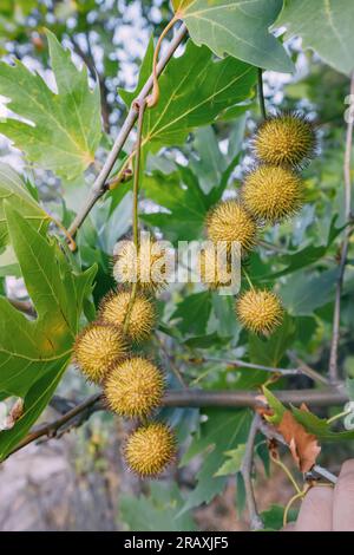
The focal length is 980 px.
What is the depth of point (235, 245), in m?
0.45
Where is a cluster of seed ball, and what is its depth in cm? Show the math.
Location: (129, 367)
Endpoints: (117, 256), (145, 476)
Span in pixels = sqrt((145 - 117)**2 + (476 - 256)**2) = 222 px
Physical span ~ 9.8 cm
Depth = focal length * physical span / span in pixels = 980 * 9.8 / 222 = 43.3 cm
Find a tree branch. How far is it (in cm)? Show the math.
Location: (123, 137)
Endpoints: (71, 234), (182, 24)
Span in pixels = sqrt((182 - 71)**2 + (234 - 24)**2) = 238 px
Physical span ~ 10.8 cm
Depth = focal length * physical span / span in pixels = 980 * 10.8 / 238 = 44.5 cm
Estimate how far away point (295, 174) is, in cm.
45.6
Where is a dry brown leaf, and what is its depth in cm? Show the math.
Location: (299, 442)
Endpoints: (284, 412), (312, 467)
Span in pixels = sqrt((312 - 284)**2 + (467 - 412)**2) = 62 px
Physical span ~ 2.7 cm
Depth = focal length * physical span / span in pixels = 980 * 2.7 / 62 = 42.7 cm
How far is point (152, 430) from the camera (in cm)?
43.9
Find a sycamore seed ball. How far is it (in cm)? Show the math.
Location: (286, 141)
Endpoints: (254, 144), (315, 136)
Span in pixels = sqrt((315 - 254)**2 + (144 - 136)**2) = 62 px
Physical span ~ 2.8 cm
Depth = focal length * physical span / span in pixels = 980 * 2.8 / 62 = 44.3 cm
